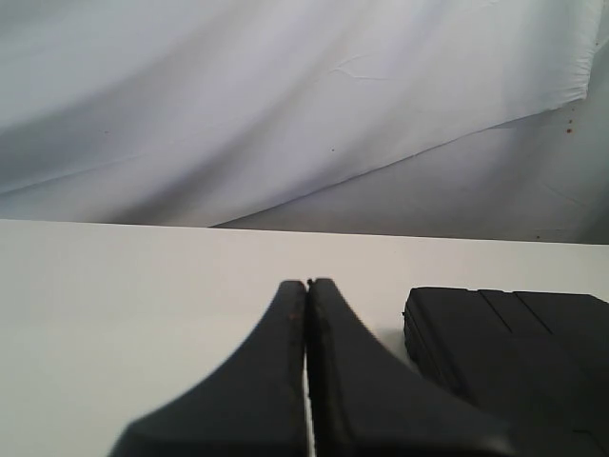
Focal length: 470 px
**Question:** What's the distance to the surface at column 345, row 349 from the camera position? (Unit: centimeters) Return JSON.
**Answer:** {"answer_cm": 8.2}

**Question:** What's the distance to the surface at column 227, row 87 from the camera position? (Unit: centimeters) Return JSON.
**Answer:** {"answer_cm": 78.8}

**Question:** What's the distance to the surface at column 600, row 238 from the camera position? (Unit: centimeters) Return JSON.
**Answer:** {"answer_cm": 105.3}

**Question:** What's the distance to the surface at column 408, row 175 from the camera position? (Unit: centimeters) Return JSON.
**Answer:** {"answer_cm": 94.7}

